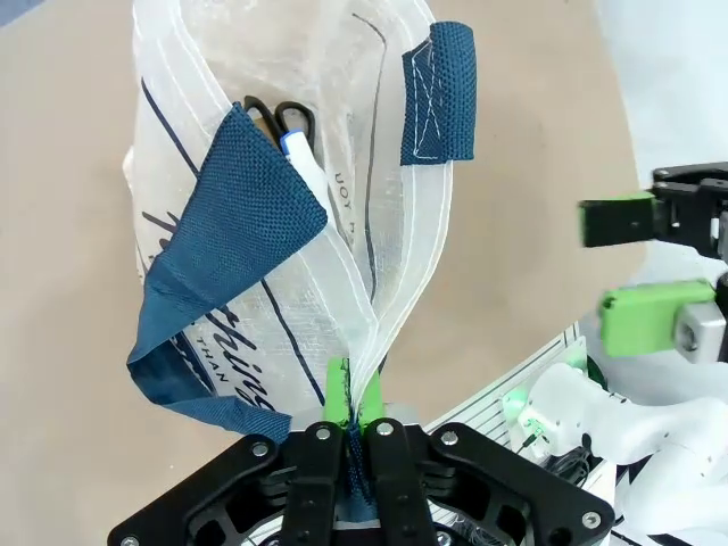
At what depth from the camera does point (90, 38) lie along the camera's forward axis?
27.0 centimetres

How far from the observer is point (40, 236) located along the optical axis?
29.2 cm

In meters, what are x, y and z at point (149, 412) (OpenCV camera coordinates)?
(-0.212, 0.133, 0.358)

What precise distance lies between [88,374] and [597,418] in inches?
28.32

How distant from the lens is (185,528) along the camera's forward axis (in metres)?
0.07

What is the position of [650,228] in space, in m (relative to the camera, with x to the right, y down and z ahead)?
(0.135, -0.024, 0.160)

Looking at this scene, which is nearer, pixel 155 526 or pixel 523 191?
pixel 155 526

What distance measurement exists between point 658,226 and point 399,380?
33.9cm

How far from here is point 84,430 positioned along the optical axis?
0.34 m

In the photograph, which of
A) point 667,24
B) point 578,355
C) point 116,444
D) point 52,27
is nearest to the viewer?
point 52,27

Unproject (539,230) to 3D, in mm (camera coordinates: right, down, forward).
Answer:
(221, -60, 484)

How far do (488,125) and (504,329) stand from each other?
24.6 cm

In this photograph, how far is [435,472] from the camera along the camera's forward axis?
0.10 m

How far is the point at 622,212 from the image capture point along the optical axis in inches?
6.43

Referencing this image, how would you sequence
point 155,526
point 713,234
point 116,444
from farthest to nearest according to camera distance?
point 116,444
point 713,234
point 155,526

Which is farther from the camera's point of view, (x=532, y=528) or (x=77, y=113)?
(x=77, y=113)

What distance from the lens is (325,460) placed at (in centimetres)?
9.5

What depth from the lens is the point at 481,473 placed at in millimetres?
91

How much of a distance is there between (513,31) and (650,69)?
1.165 ft

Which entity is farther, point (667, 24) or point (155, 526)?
point (667, 24)

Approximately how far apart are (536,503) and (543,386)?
0.72 metres

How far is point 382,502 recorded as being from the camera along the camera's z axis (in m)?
0.08

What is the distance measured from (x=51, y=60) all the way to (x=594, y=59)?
0.67m
